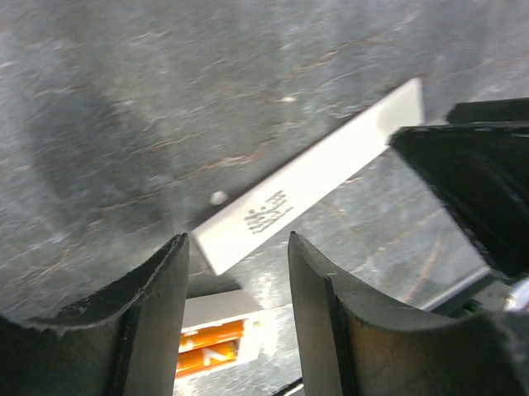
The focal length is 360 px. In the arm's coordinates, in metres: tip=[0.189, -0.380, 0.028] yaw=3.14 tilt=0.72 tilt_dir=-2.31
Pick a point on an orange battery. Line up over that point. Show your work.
Orange battery: at (197, 360)
Spot straight below the gripper: (219, 230)
Offset right in the image: about -0.022 m
Offset up in the image: about -0.051 m
Image right, in the arm's axes = (cos(yaw), sin(yaw)) = (cos(3.14), sin(3.14)) = (-1.000, 0.002)
Image up, in the arm's axes = (-sin(yaw), cos(yaw)) = (-0.002, -1.000)
Move = offset right * image right + offset up * image up = -0.022 * (-1.000, 0.002) + (-0.051) * (-0.002, -1.000) = (0.022, 0.051) m
Goal = tip + move = (0.189, -0.380) + (0.022, 0.051) = (0.211, -0.329) m
Distance to move = sqrt(0.022^2 + 0.051^2) = 0.056 m
Lined up before moving (within 0.02 m)? 0.056 >= 0.02, so no
